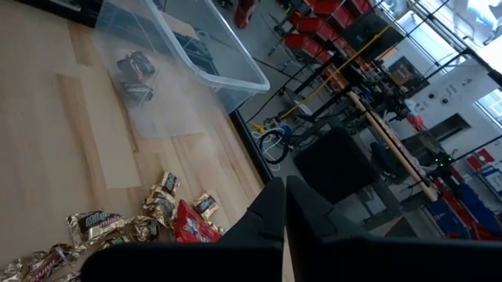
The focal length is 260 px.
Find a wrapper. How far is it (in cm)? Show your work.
Position in the image: (91, 225)
Opposite edges: (92, 211), (101, 239)
Span in the image = √((101 − 92)² + (239 − 211)²) = 29 px
True span ≈ 2.9 cm
Distance = focal length × true span ÷ span in the image = 260 × 2.9 ÷ 29 = 26.0 cm
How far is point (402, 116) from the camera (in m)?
3.065
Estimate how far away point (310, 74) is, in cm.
391.3
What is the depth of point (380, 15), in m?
2.793
